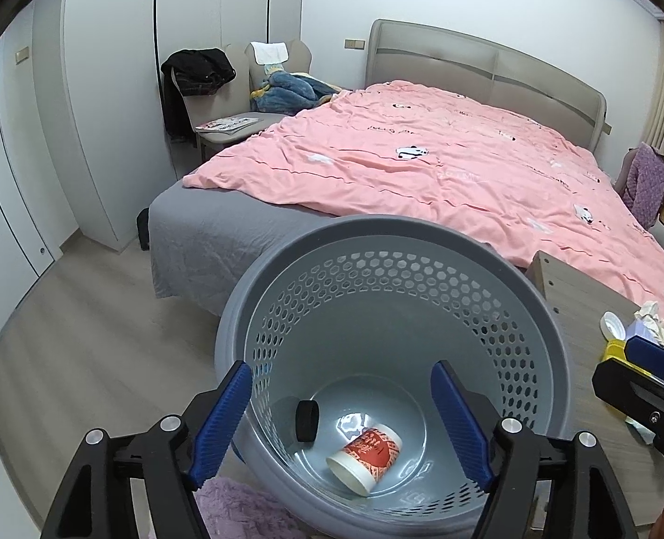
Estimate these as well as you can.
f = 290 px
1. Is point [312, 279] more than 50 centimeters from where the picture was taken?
No
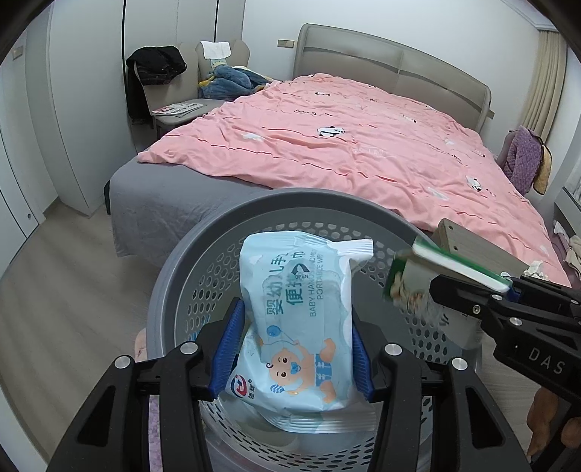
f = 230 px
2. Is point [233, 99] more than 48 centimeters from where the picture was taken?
Yes
